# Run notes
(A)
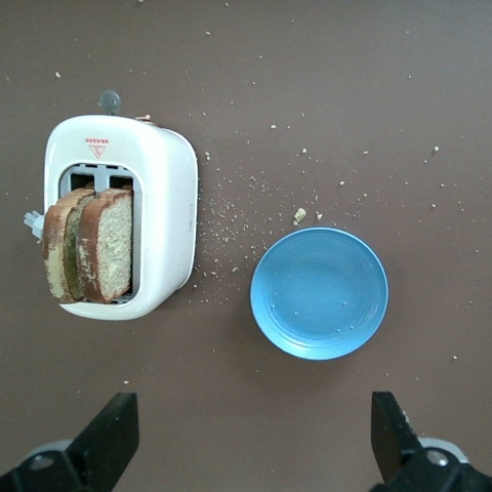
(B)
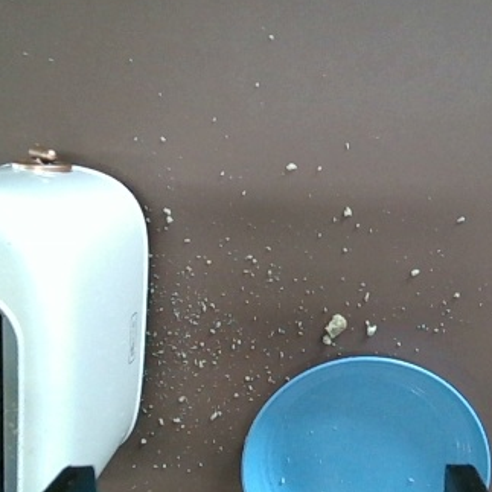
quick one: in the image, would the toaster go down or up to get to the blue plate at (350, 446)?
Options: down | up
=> down
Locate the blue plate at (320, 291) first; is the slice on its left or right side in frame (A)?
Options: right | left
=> left
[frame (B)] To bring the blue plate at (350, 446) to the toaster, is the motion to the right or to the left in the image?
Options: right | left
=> left
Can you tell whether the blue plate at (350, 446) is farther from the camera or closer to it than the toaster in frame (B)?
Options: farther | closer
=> farther
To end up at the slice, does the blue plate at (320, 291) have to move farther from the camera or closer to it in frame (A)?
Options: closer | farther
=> closer
